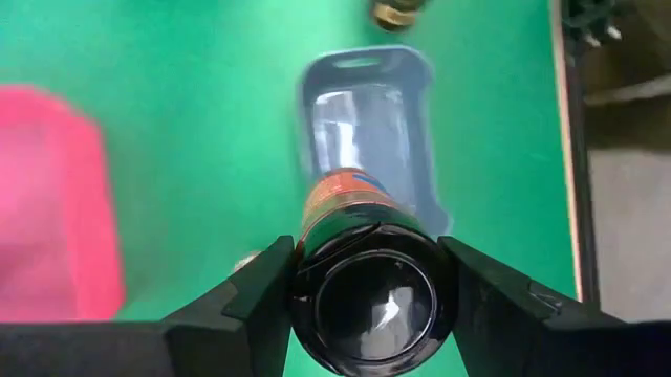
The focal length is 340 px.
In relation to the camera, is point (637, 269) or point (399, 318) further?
point (637, 269)

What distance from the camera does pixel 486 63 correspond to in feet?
1.054

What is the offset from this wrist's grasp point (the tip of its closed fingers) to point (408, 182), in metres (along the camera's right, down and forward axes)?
(0.053, -0.027, 0.198)

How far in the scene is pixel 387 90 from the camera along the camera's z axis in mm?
300

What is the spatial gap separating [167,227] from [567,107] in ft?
1.298

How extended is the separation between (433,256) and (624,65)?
392 mm

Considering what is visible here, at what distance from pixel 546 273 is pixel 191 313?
374 millimetres

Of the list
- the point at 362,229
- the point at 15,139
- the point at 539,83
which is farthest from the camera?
the point at 539,83

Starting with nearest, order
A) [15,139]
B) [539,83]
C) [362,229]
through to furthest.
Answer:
[362,229], [15,139], [539,83]

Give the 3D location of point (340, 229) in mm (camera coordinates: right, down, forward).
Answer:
(0, 10, 86)

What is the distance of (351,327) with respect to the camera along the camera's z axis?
3.36 inches

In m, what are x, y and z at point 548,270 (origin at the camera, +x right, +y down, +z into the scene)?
(0.214, 0.081, 0.343)

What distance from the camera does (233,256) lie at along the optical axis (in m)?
0.301

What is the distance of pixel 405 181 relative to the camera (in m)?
0.308

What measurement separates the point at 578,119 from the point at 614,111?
1.70 inches

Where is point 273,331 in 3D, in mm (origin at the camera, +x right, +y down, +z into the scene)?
(-15, 32, 77)

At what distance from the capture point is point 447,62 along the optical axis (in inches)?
12.44

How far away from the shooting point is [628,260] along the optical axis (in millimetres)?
355

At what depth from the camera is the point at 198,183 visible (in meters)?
0.294

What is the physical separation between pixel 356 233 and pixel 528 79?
0.327 metres

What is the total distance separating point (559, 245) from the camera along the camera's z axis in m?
0.343

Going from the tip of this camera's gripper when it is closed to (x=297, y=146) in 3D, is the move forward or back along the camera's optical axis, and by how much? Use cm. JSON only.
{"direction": "forward", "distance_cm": 19.3}

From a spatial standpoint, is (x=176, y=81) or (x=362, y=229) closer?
(x=362, y=229)

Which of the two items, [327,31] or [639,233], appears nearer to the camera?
[327,31]

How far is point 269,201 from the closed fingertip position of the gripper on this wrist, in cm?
20.6

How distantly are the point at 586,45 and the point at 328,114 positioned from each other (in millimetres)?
255

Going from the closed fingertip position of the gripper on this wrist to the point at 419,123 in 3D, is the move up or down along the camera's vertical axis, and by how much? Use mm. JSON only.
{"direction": "up", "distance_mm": 76}
